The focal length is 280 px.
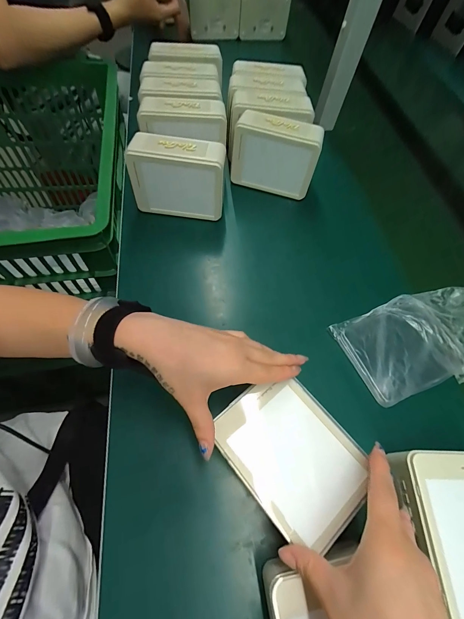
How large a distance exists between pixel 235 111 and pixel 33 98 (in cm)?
51.3

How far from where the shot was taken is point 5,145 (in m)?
0.671

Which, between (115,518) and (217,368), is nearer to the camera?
(217,368)

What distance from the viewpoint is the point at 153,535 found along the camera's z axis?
0.909ft

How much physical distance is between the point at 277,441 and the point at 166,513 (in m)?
0.136

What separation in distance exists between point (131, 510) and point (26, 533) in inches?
3.62

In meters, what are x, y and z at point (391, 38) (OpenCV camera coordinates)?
(0.478, -0.810, 0.843)

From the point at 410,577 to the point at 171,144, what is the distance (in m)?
0.483

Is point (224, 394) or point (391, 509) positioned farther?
point (224, 394)

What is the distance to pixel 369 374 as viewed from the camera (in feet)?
1.176

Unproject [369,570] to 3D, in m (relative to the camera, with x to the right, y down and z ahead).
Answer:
(0.088, 0.166, 0.179)

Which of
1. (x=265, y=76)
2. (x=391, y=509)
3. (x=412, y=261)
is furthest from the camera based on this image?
(x=412, y=261)

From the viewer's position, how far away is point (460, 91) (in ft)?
3.244

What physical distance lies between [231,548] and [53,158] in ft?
3.113

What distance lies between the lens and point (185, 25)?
27.50 inches

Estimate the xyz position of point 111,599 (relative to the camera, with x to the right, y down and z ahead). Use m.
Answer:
(-0.106, 0.256, 0.249)

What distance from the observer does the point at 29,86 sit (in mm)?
589

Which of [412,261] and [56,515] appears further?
[412,261]

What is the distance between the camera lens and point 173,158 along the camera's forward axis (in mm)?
386

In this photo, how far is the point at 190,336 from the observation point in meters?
0.242

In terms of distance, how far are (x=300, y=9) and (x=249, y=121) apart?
714 mm

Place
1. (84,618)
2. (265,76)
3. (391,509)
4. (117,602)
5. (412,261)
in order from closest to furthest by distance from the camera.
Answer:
1. (391,509)
2. (117,602)
3. (84,618)
4. (265,76)
5. (412,261)

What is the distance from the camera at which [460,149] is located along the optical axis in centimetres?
86.2
